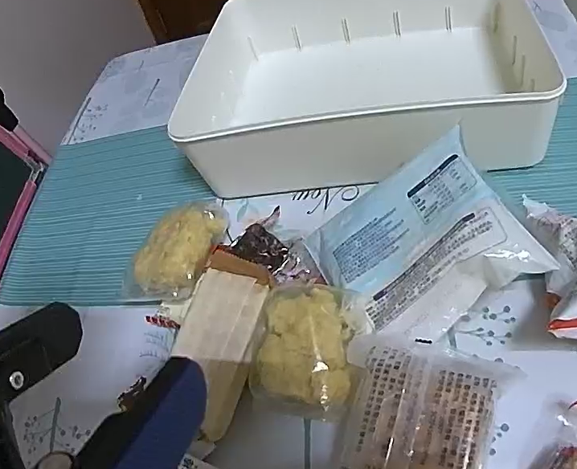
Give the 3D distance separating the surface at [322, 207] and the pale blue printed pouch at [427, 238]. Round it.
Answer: ~12 centimetres
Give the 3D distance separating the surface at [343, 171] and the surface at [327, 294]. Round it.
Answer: ~12 centimetres
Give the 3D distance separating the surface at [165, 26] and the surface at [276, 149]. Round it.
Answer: ~159 centimetres
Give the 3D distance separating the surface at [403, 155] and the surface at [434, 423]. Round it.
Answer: ~21 centimetres
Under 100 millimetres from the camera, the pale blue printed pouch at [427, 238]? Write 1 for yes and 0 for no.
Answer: 0
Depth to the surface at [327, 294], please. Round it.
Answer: ~32 centimetres
